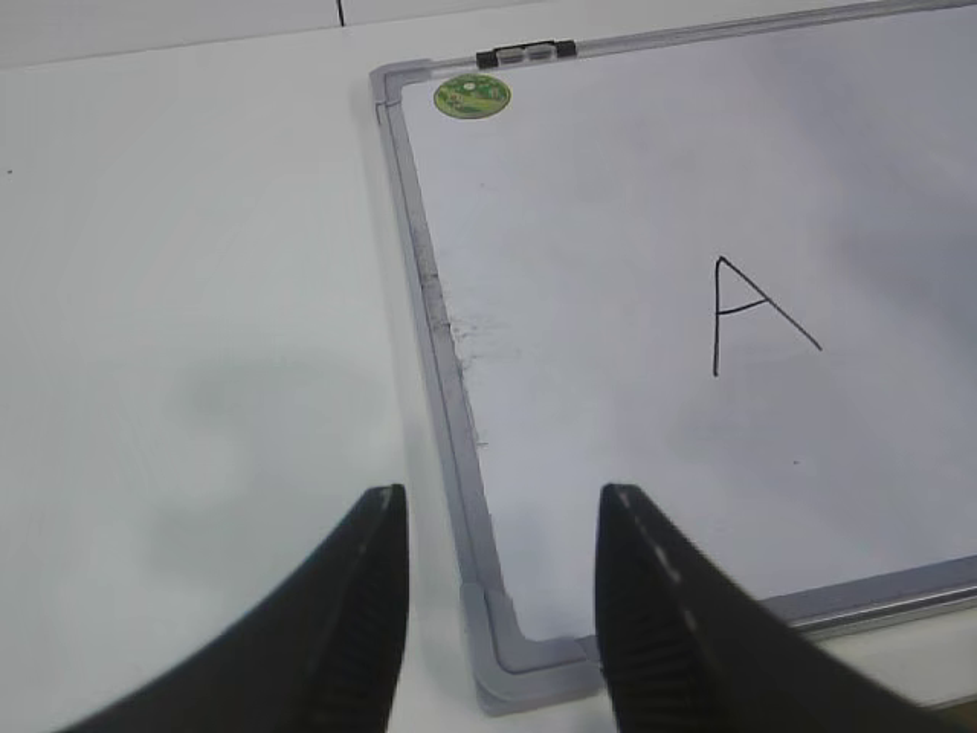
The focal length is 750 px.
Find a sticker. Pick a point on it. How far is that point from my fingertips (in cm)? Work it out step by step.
Where the fingertips would meet: pixel (502, 539), depth ~ 12.0 cm
Sticker: pixel (469, 95), depth ~ 53.7 cm
Forward = object depth - fingertip depth = 53.7 - 12.0 = 41.7 cm
Right of the fingertips ~ -1.6 cm
Down from the fingertips ~ -20.7 cm
Straight-line distance = sqrt(forward**2 + right**2 + down**2) = sqrt(41.7**2 + (-1.6)**2 + (-20.7)**2) = 46.6 cm
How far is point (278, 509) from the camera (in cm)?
34.2
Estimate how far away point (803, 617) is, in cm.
30.2
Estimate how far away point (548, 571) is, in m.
0.317
